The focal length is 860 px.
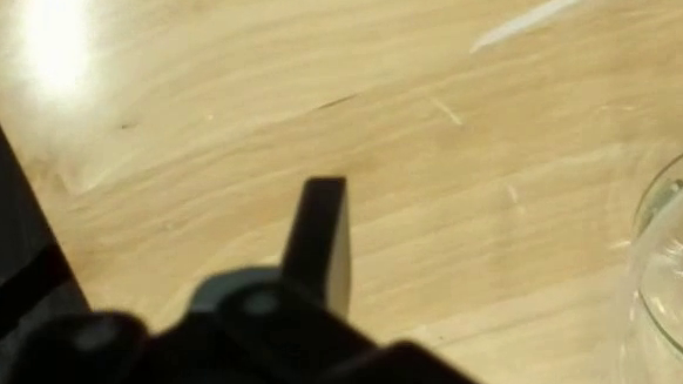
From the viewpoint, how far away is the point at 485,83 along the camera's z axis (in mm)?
269

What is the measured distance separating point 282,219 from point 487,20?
96mm

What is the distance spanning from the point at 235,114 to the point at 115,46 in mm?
45

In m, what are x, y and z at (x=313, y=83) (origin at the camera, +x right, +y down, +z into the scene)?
(-0.008, -0.035, 0.282)

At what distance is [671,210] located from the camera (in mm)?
265

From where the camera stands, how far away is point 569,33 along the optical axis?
0.852 feet

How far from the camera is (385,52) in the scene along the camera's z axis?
27.4 cm

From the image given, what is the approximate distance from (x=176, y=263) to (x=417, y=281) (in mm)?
84

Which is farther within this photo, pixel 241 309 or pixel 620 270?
pixel 620 270

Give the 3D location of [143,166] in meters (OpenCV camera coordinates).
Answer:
(-0.066, -0.009, 0.302)

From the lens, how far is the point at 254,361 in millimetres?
102

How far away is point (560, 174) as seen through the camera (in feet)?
0.887

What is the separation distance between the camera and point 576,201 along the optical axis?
0.890 feet

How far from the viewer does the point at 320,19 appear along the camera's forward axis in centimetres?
27.7

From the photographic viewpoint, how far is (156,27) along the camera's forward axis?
290mm

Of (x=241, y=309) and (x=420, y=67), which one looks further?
(x=420, y=67)

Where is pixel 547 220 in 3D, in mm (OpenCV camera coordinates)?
(67, 9, 275)

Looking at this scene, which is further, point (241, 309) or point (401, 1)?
point (401, 1)

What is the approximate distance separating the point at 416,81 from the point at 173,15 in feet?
0.269

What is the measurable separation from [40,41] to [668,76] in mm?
204

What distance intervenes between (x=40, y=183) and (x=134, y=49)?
59 millimetres
